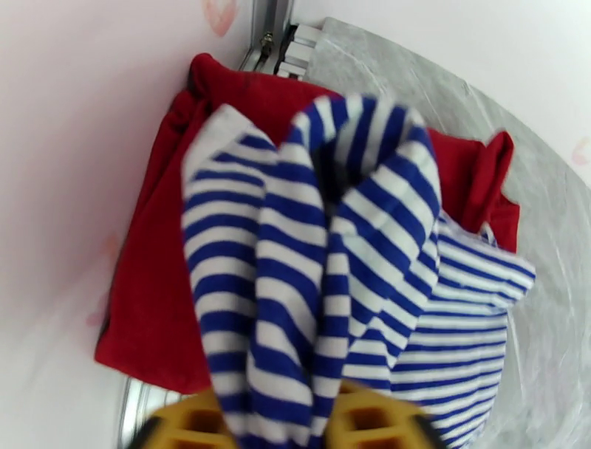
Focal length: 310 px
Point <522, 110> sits 0.246 meters from the camera.
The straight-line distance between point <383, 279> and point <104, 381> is 0.208 meters.
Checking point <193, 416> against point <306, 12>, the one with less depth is point <193, 416>.
